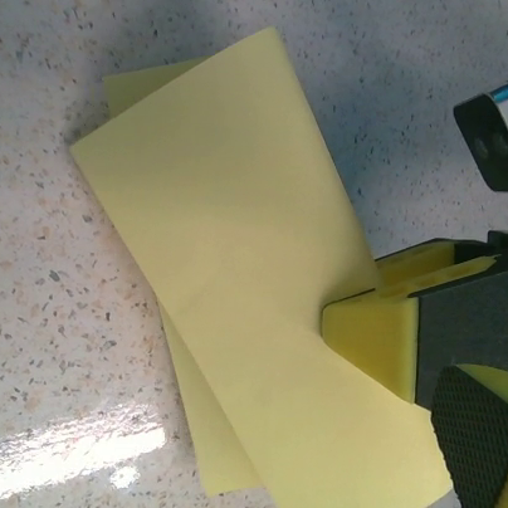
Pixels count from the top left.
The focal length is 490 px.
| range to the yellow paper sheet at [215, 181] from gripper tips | 10 centimeters |
